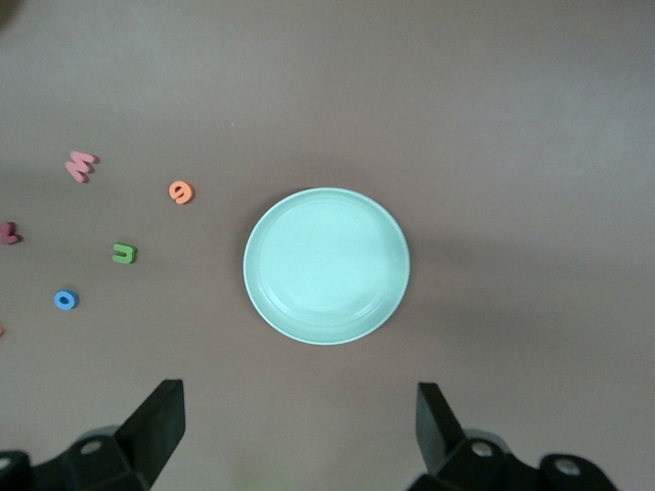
Q1. Can the camera see the green plate right now? Answer in JSON.
A1. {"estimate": true}

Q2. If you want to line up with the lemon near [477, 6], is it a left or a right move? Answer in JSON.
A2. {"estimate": null}

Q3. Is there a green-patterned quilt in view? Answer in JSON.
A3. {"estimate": false}

